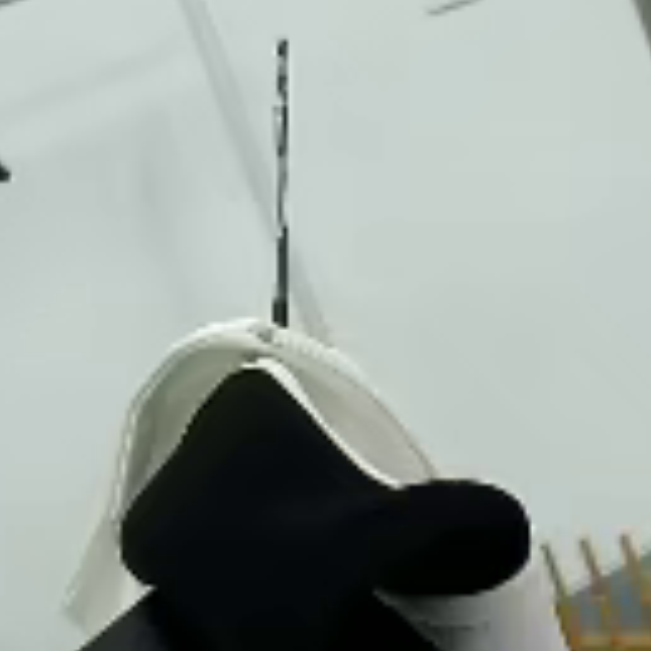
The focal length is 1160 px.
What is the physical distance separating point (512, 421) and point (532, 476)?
0.208ft

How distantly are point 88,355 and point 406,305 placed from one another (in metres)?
0.329

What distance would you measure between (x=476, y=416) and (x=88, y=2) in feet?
1.786

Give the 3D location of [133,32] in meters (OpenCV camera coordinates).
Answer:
(-0.170, -0.257, 1.037)

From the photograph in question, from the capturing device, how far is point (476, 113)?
1198 millimetres

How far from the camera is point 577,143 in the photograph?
124.4 cm

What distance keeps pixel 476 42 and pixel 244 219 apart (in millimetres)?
319

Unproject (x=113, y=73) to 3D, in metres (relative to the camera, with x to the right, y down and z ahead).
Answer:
(-0.187, -0.221, 1.029)

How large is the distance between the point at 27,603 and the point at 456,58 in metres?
0.672

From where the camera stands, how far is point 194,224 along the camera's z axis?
1.050 meters

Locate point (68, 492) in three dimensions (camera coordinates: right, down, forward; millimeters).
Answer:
(-226, 146, 997)

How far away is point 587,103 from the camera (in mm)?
1252

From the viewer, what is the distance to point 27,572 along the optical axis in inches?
38.66

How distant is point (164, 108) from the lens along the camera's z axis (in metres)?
1.044

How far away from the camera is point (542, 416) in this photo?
121.7 cm

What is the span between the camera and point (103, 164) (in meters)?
1.022

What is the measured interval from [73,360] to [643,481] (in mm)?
635

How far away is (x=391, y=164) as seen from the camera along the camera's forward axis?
3.804 feet
